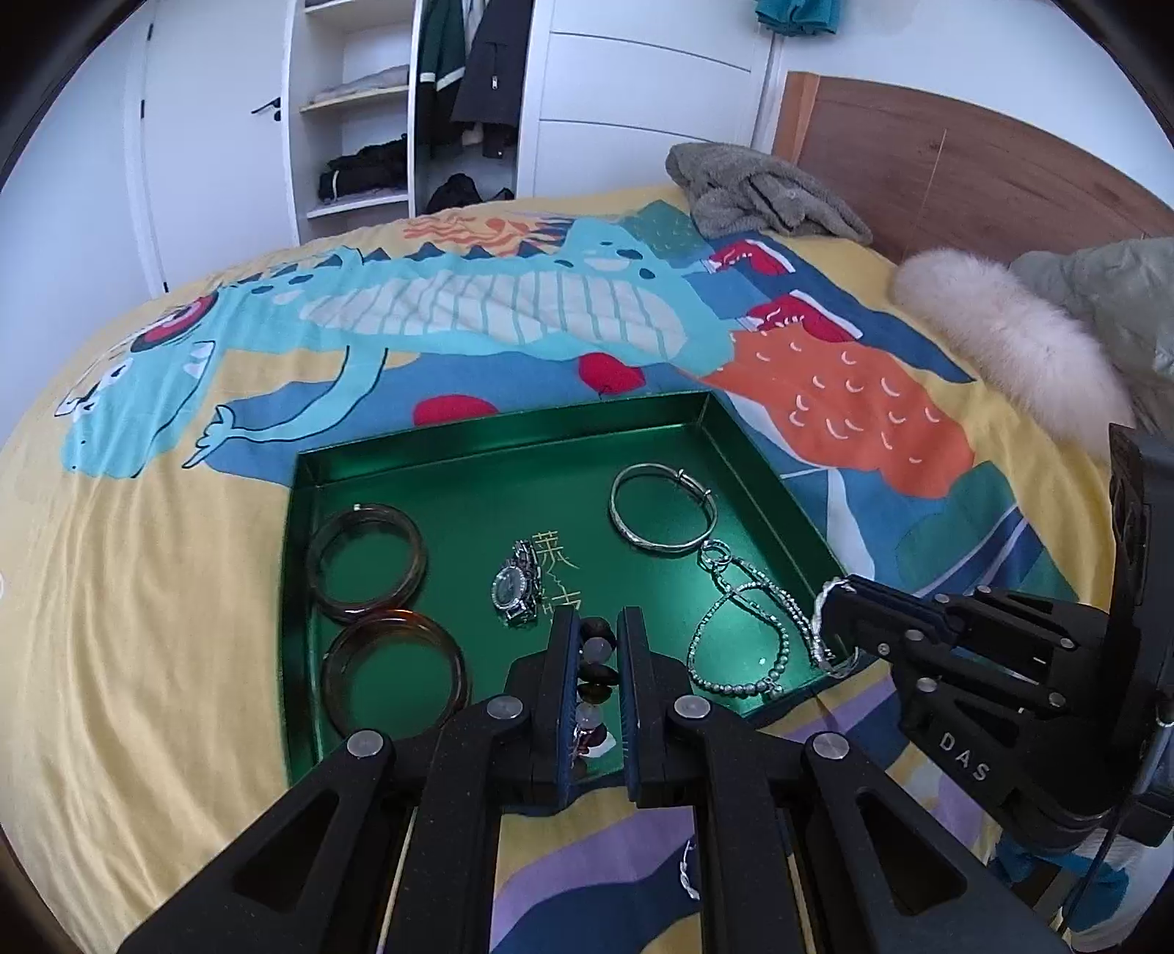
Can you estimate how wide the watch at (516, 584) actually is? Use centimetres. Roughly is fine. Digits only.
3
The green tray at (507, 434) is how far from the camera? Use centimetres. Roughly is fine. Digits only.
30
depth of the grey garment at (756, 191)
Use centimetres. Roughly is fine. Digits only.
55
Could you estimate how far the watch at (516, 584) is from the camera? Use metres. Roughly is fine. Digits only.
0.23
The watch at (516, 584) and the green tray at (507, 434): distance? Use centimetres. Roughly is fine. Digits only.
11
